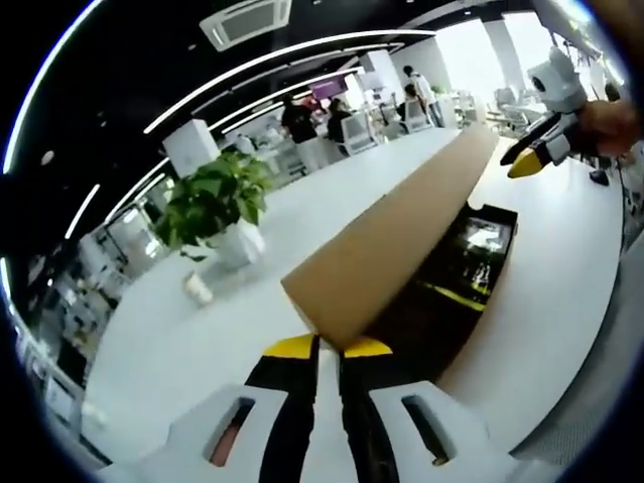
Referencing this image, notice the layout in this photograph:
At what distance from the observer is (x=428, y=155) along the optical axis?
72.0 cm

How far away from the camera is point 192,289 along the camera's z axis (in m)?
0.47

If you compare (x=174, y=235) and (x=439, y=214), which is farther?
(x=174, y=235)

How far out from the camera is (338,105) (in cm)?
263.1

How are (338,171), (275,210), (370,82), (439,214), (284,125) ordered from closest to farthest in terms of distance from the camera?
(439,214) < (275,210) < (338,171) < (284,125) < (370,82)

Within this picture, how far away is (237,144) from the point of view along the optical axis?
5.27m

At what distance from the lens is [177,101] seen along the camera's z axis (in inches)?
101.64

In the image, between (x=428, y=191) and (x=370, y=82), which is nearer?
(x=428, y=191)

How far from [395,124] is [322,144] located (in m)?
1.49

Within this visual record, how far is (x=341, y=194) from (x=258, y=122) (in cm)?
598.9

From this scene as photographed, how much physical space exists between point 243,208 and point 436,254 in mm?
375

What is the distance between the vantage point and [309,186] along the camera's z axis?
36.49 inches

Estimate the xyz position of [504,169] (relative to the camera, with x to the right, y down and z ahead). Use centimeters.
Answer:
(55.1, -21.7, 44.3)

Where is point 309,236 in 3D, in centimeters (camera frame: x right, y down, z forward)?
(-3.2, -1.3, 56.5)

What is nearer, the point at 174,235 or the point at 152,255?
the point at 174,235

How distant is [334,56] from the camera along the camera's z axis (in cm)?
427.6

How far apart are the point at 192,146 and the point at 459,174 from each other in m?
5.70

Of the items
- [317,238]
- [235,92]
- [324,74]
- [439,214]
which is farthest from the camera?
[324,74]

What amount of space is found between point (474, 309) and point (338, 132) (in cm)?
284.1

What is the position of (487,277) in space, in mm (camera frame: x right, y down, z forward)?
(188, 42, 188)

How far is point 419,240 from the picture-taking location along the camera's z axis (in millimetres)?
109

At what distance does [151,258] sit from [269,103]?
5.30 meters

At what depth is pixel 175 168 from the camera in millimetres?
4264
